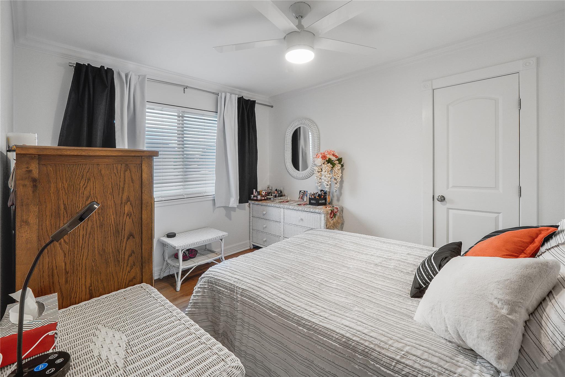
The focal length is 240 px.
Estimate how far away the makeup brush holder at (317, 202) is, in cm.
321.0
